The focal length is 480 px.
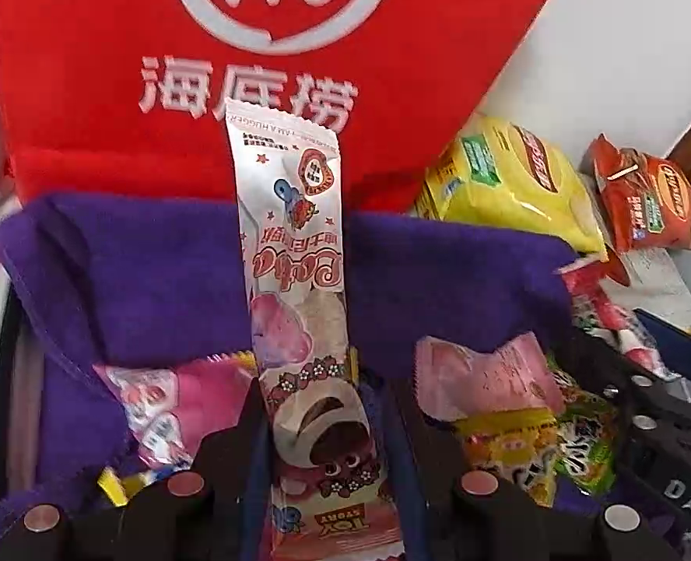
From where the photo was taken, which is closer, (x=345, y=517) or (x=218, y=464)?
(x=218, y=464)

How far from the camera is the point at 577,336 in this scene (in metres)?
0.172

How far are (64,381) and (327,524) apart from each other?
0.131 meters

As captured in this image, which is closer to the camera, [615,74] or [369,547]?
[369,547]

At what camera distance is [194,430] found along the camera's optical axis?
131mm

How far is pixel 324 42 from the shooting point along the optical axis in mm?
179

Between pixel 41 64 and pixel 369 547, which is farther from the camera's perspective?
pixel 41 64

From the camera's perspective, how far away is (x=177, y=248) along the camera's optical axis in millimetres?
219

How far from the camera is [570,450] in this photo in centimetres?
21.8

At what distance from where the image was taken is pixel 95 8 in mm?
139

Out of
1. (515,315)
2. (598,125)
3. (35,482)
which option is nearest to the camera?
(35,482)

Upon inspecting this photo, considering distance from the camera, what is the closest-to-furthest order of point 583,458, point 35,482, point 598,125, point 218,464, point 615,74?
point 218,464, point 35,482, point 583,458, point 615,74, point 598,125

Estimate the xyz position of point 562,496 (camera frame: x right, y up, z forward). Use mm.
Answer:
(119, -118, 223)

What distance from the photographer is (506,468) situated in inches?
7.13

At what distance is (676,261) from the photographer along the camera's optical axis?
55.6cm

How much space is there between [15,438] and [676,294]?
0.550m

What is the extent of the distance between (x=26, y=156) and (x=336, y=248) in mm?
169

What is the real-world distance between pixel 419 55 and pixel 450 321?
147 mm

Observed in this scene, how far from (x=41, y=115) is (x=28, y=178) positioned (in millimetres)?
38

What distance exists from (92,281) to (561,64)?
39.2 cm

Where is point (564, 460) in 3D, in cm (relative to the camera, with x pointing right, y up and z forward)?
(11.8, -9.6, 22.5)

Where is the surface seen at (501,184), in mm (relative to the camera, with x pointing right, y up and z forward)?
(106, 65, 309)

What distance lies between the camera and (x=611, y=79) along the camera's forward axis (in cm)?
38.3
